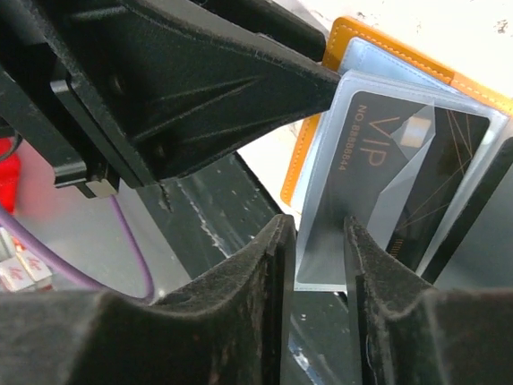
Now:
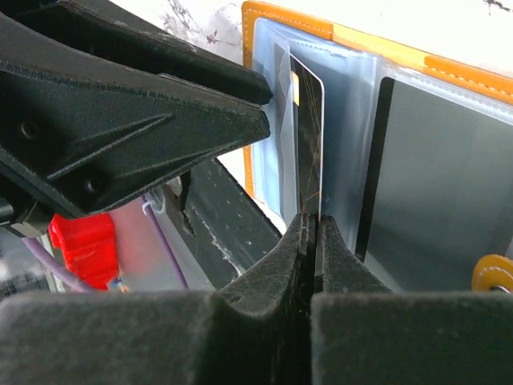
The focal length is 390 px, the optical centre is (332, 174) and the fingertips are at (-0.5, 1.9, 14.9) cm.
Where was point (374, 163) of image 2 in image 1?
[476, 205]
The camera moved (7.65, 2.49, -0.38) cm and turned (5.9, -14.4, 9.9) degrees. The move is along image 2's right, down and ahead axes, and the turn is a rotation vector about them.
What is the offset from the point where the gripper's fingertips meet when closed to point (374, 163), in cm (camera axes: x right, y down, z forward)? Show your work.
Match in image 1: (476, 205)
Lens distortion: small
With the camera's turn undone = (476, 205) rotated by (-5.9, 14.4, -9.9) degrees = (612, 215)
Parallax in x = 612 - 374 = 238 px
Pixels from centre = 612 - 332 = 280 px
Depth = (focal length * move right - pixels from centre * move ahead) / parallax = (390 * 7.65 - 280 * (-0.38)) / 238 = (2983.5 - (-106.4)) / 238 = 3089.9 / 238 = 13.0 cm
Right of the camera = (x - centre x) * depth / focal length = (374 - 332) * 13.0 / 390 = 1.4 cm
Down from the camera = (y - centre y) * depth / focal length = (163 - 174) * 13.0 / 390 = -0.4 cm
From the fingertips = (right, down, depth) - fingertips = (1.4, -0.4, 13.0) - (-0.5, 1.9, 14.9) = (1.9, -2.3, -1.9) cm
Between the fingers? no
